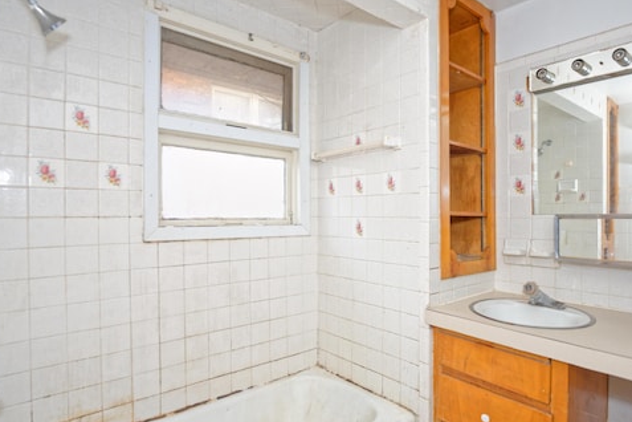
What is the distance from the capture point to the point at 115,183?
1.62 metres

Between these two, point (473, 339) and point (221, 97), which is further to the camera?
point (221, 97)

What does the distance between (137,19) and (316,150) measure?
103cm

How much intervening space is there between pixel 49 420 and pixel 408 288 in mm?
1508

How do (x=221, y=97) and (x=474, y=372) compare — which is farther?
(x=221, y=97)

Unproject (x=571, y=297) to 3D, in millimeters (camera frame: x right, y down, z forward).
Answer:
(1194, 405, 1667)

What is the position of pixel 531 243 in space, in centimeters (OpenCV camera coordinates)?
(107, 16, 179)

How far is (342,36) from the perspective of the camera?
2.07m

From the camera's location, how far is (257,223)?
6.70 feet

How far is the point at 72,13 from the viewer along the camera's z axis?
5.05 ft

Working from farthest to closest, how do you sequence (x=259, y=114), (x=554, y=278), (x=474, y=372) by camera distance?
(x=259, y=114) → (x=554, y=278) → (x=474, y=372)

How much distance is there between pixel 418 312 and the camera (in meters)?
1.65

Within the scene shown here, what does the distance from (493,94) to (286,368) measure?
6.06 ft

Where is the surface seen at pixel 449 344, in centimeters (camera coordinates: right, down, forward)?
(57, 57, 155)

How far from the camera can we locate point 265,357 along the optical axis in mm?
2018

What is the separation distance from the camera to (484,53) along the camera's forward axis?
6.27 feet

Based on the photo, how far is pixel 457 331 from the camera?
1493 mm

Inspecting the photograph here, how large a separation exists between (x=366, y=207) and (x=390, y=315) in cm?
54

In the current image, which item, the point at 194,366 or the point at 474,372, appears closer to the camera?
the point at 474,372

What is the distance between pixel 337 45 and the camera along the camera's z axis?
2111mm

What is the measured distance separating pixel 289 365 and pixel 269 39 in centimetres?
178

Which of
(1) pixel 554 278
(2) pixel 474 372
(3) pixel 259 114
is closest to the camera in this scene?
(2) pixel 474 372

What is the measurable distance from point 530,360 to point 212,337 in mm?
1383
